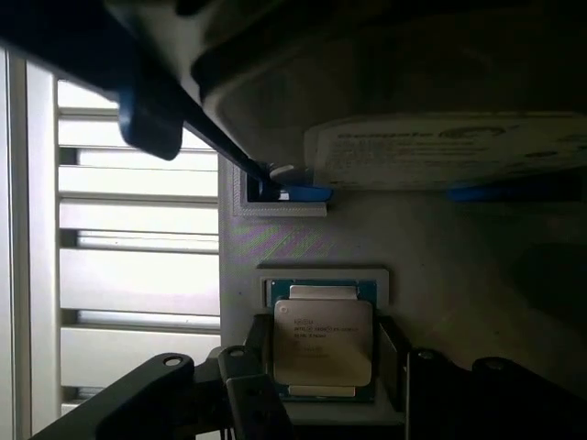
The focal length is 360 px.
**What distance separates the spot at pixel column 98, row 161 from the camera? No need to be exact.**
174 mm.

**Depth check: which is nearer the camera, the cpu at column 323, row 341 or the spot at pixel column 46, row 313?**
The cpu at column 323, row 341.

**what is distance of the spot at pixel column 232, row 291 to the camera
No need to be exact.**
166 mm.

